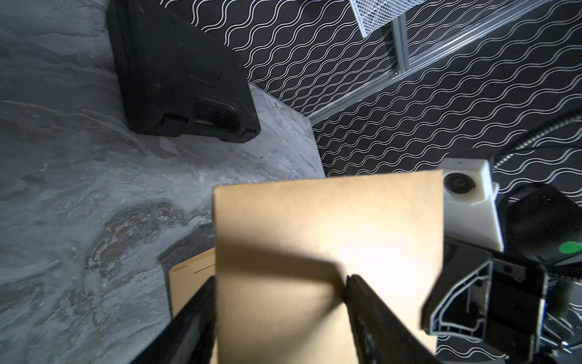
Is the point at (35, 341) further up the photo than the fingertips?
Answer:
No.
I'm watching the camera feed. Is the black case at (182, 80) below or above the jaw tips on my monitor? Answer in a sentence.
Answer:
In the shot, the black case at (182, 80) is above the jaw tips.
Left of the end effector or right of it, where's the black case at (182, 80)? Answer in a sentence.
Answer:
Pretty sure it's left.
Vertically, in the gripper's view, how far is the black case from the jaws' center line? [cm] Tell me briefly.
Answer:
A correction of 6.6 centimeters up.
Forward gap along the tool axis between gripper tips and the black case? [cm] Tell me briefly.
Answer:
26.2 centimeters from the fingertips.
